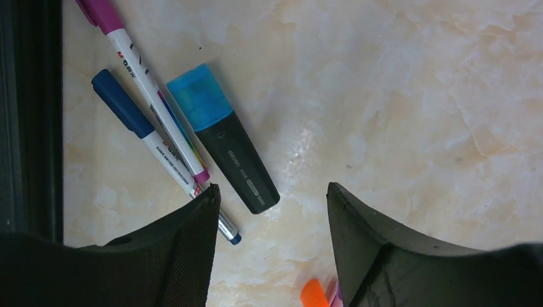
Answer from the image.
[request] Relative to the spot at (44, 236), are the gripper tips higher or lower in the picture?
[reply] The gripper tips are higher in the picture.
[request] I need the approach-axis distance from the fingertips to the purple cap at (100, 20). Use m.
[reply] Something like 0.063 m.
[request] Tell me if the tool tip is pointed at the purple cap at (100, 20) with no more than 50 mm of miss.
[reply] no
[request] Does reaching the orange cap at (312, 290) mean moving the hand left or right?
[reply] Right, no doubt.
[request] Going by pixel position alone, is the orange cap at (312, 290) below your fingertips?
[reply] Yes.
